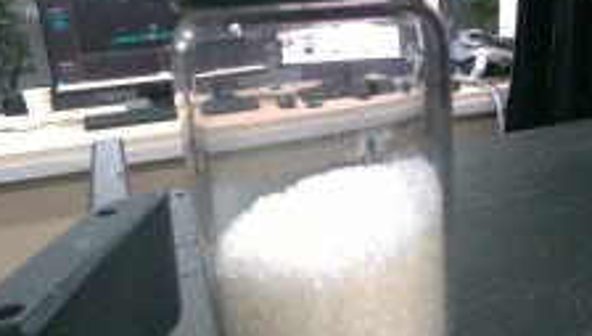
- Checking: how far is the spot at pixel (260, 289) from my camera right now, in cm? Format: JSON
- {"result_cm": 13}
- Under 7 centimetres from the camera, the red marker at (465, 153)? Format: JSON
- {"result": null}
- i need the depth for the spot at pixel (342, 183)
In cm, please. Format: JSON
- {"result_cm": 12}
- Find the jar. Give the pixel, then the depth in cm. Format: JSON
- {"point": [310, 183], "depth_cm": 12}
